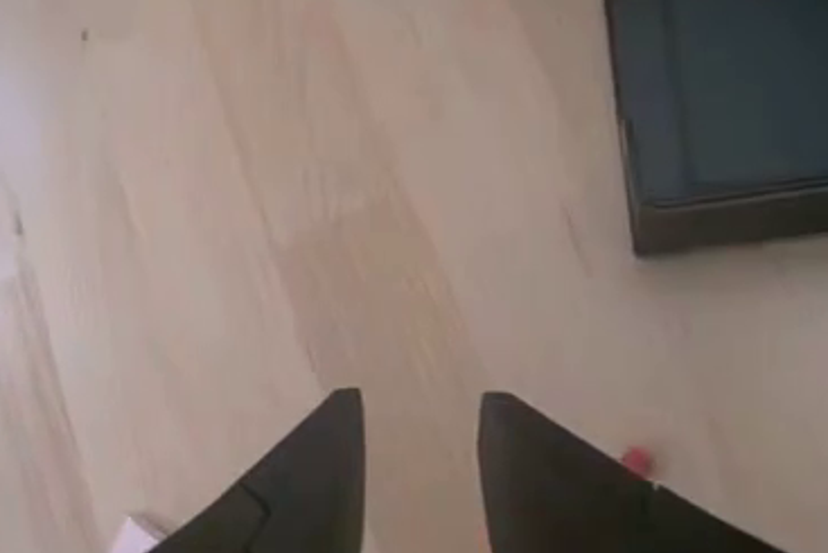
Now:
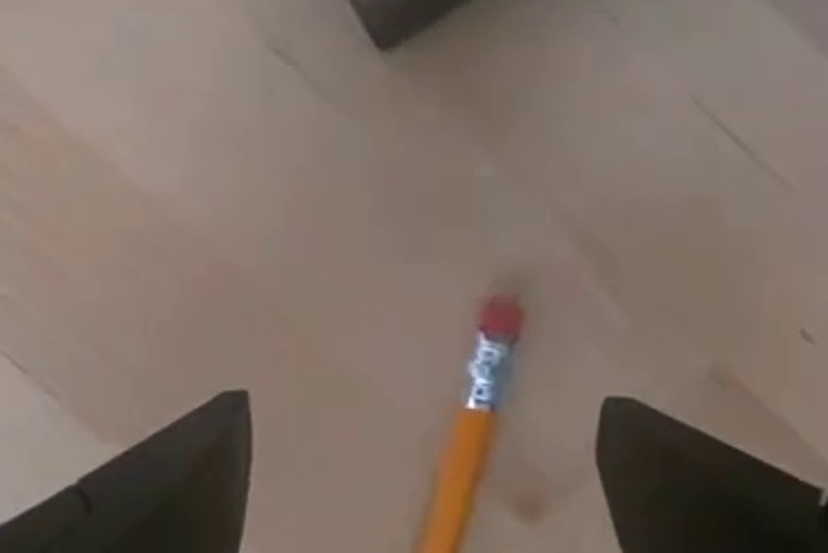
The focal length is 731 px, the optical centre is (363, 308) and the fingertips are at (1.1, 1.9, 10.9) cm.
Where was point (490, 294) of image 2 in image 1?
[639, 446]
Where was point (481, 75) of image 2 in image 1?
[695, 301]
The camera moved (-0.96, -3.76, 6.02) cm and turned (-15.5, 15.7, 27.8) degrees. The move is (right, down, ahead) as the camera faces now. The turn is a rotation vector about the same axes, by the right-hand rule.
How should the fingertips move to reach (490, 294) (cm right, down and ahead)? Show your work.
In image 1: (639, 446)
Lens distortion: small
Without the rotation = (639, 446) rotated by (15.5, -15.7, -27.8) degrees = (418, 161)
Disparity in y = 161 - 294 = -133 px
Pixels from centre = 161 - 308 = -147 px
Depth = (focal length * move down - pixels from centre * move ahead) / disparity = (731 * (-3.76) - (-147) * 6.02) / (-133) = (-2748.56 - (-884.94)) / (-133) = -1863.62 / (-133) = 14.0 cm
Right of the camera = (x - centre x) * depth / focal length = (490 - 363) * 14.0 / 731 = 2.4 cm
Down from the camera = (y - centre y) * depth / focal length = (294 - 308) * 14.0 / 731 = -0.3 cm
From the fingertips = (right, down, depth) - fingertips = (2.4, -0.3, 14.0) - (1.1, 1.9, 10.9) = (1.3, -2.2, 3.1) cm
Would closing now pinch that exact spot? no
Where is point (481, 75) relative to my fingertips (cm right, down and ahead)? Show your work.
In image 1: (695, 301)
Lens distortion: small
Without the rotation = (695, 301) rotated by (15.5, -15.7, -27.8) degrees = (407, 5)
Disparity in x = 407 - 481 = -74 px
Pixels from centre = 407 - 363 = 44 px
Depth = (focal length * move right - pixels from centre * move ahead) / disparity = (731 * (-0.96) - 44 * 6.02) / (-74) = (-701.76 - 264.88) / (-74) = -966.64 / (-74) = 13.1 cm
Right of the camera = (x - centre x) * depth / focal length = (481 - 363) * 13.1 / 731 = 2.1 cm
Down from the camera = (y - centre y) * depth / focal length = (75 - 308) * 13.1 / 731 = -4.2 cm
From the fingertips = (right, down, depth) - fingertips = (2.1, -4.2, 13.1) - (1.1, 1.9, 10.9) = (1.0, -6.1, 2.2) cm
Would closing now pinch that exact spot? no
